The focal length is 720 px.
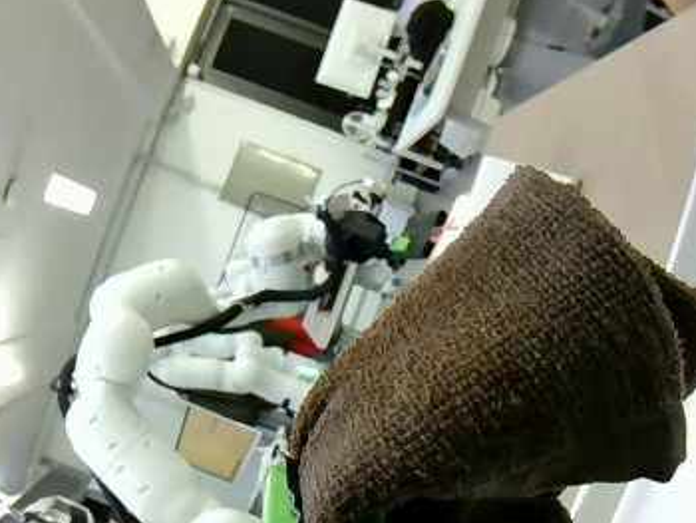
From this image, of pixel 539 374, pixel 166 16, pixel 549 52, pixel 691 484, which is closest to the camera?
pixel 539 374

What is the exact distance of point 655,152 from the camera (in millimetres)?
597

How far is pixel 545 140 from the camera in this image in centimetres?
91.3

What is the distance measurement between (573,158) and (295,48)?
221.45 inches

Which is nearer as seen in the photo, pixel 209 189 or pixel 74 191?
pixel 74 191

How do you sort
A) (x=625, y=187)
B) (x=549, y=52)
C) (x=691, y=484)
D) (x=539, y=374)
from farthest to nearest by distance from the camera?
(x=549, y=52) → (x=625, y=187) → (x=691, y=484) → (x=539, y=374)

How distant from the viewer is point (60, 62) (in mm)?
3631

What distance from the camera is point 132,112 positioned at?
5172 mm

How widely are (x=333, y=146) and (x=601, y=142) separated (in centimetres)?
558.2

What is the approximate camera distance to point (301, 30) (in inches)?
238.27

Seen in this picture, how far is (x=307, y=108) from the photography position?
616.5cm

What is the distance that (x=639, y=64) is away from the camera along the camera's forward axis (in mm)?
689

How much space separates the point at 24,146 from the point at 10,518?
2.929 m

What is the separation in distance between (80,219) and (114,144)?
1.992 feet

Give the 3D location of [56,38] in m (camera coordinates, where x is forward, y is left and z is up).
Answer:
(3.439, 1.487, 1.166)

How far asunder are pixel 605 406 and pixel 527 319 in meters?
0.018

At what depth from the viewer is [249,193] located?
6107 millimetres

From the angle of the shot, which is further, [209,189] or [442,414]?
[209,189]

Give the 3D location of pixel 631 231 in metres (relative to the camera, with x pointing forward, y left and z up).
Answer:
(0.601, -0.246, 0.027)

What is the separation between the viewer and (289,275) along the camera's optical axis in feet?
4.230

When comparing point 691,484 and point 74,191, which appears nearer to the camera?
point 691,484

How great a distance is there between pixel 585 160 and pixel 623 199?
5.56 inches

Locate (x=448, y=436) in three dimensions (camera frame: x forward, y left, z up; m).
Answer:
(0.103, -0.015, -0.025)
